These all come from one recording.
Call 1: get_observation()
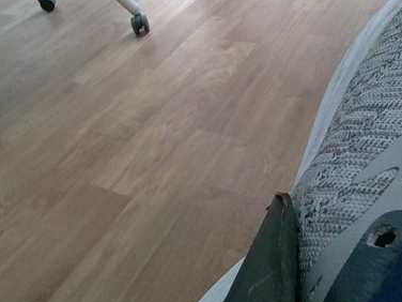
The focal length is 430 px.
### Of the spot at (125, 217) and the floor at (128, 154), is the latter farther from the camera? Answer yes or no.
yes

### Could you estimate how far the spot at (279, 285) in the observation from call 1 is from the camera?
I'd estimate 7.0 centimetres.

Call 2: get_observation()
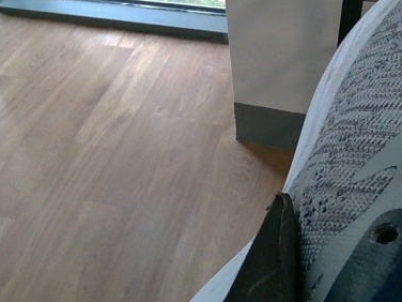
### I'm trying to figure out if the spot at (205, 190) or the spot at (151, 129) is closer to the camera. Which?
The spot at (205, 190), by the look of it.

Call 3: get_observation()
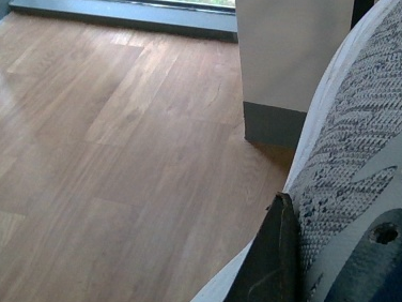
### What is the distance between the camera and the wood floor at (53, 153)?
That's 97.0 centimetres.

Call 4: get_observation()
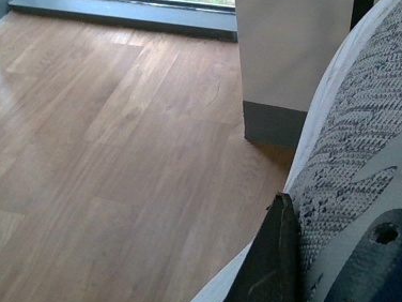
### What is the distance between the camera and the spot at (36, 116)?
106.0 centimetres, roughly.

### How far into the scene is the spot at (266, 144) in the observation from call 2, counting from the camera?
Looks like 87.9 centimetres.

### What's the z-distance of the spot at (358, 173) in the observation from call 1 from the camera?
Its depth is about 8.3 centimetres.

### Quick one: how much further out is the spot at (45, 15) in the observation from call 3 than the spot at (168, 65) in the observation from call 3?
The spot at (45, 15) in the observation from call 3 is 24.4 centimetres farther back.

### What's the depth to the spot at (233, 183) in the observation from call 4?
Depth: 84.0 centimetres.

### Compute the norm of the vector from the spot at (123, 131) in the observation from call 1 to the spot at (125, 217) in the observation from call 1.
Just about 26.4 centimetres.

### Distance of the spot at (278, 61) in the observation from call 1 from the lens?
Looks like 105.6 centimetres.

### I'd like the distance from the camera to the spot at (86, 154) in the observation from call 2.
95.0 centimetres or so.

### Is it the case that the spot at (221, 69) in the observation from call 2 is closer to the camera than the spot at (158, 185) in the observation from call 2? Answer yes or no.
no

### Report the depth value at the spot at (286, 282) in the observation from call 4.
Roughly 7.3 centimetres.

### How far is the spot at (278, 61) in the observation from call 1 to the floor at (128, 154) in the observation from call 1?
The distance is about 43.4 centimetres.

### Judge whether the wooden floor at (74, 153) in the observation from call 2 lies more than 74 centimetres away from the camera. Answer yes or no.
yes

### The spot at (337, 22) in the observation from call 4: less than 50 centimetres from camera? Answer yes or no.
no

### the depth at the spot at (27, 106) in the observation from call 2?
108.4 centimetres.

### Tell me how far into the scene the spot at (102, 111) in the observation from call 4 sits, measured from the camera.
It's 103.6 centimetres away.

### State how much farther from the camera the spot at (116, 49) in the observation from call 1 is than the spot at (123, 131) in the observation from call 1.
Looks like 33.8 centimetres.

